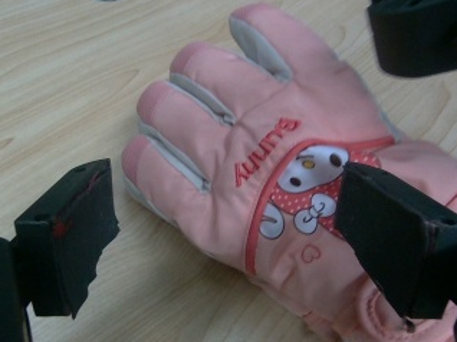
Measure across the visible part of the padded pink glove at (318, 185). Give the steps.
Physical size ≈ 7.5 cm
Edges: (250, 277), (378, 107)
Size in the image = √((378 − 250)² + (277 − 107)²) = 213 px
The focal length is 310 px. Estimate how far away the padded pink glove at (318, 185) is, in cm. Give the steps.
Depth = focal length × physical size ÷ size in the image = 310 × 7.5 ÷ 213 = 10.9 cm
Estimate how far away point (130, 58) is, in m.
0.24
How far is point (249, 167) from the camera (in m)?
0.10
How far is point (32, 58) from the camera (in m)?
0.23
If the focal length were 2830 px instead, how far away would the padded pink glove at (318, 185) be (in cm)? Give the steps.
Depth = focal length × physical size ÷ size in the image = 2830 × 7.5 ÷ 213 = 99.6 cm
